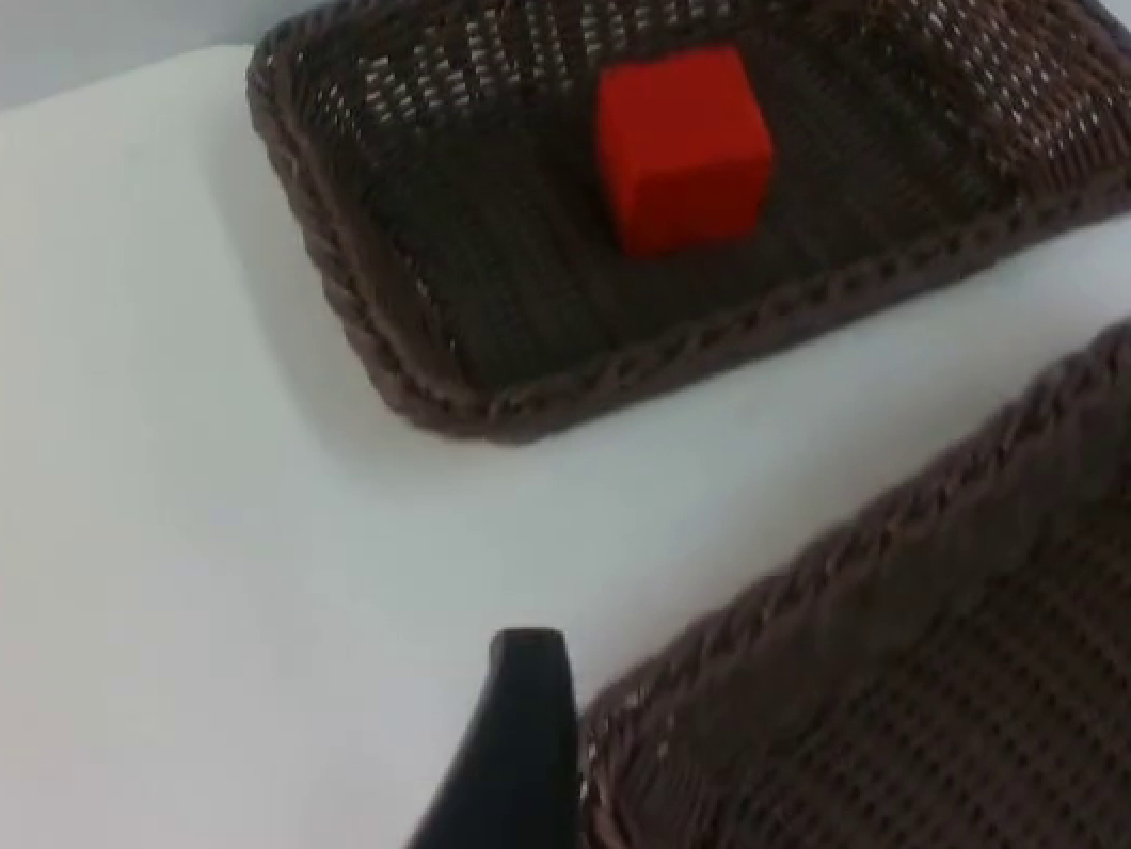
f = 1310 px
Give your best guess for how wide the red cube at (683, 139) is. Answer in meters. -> approximately 0.057 meters
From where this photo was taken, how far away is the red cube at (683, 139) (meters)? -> approximately 0.446 meters
